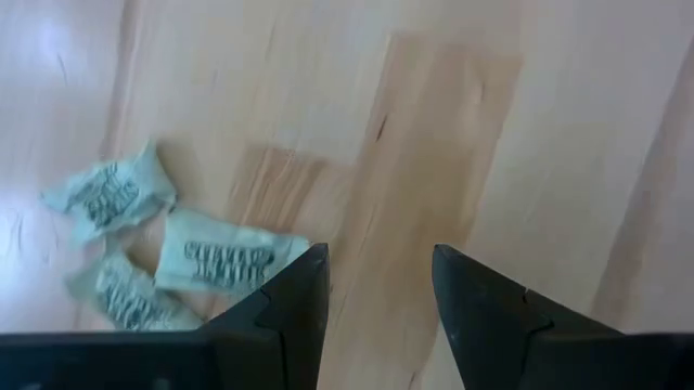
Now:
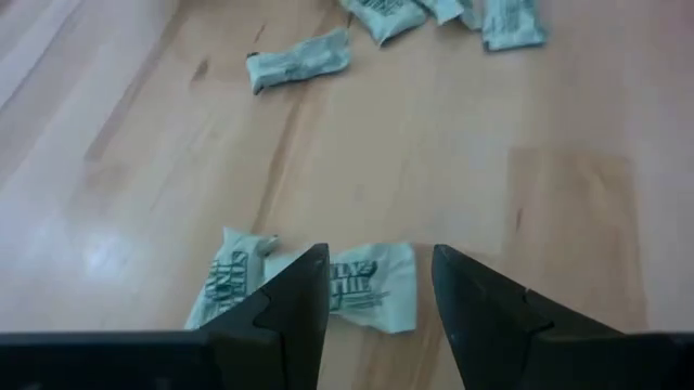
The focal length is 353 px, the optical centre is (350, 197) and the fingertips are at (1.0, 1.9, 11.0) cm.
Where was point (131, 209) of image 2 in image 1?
out of view
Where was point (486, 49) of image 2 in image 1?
out of view
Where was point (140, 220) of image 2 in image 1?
out of view
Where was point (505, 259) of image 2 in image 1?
[358, 170]
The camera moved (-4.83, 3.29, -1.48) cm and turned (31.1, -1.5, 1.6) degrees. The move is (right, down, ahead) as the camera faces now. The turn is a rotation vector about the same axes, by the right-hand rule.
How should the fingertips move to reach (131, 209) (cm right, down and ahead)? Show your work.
Match in image 1: out of view, so can't triangulate
Depth ≈ 16.7 cm
Right of the camera = (x - centre x) × depth / focal length = (131 - 350) × 16.7 / 353 = -10.4 cm
Down from the camera = (y - centre y) × depth / focal length = (209 - 197) × 16.7 / 353 = 0.6 cm
Offset = (right, down, depth) - fingertips = (-10.4, 0.6, 16.7) - (1.0, 1.9, 11.0) = (-11.4, -1.3, 5.7) cm
Would closing now pinch that exact spot? no
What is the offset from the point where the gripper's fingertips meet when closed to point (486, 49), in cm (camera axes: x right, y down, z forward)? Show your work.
Match in image 1: out of view, so can't triangulate
Depth ≈ 16.9 cm
Right of the camera = (x - centre x) × depth / focal length = (486 - 350) × 16.9 / 353 = 6.5 cm
Down from the camera = (y - centre y) × depth / focal length = (49 - 197) × 16.9 / 353 = -7.1 cm
Offset = (right, down, depth) - fingertips = (6.5, -7.1, 16.9) - (1.0, 1.9, 11.0) = (5.5, -9.0, 5.9) cm
Would closing now pinch that exact spot? no
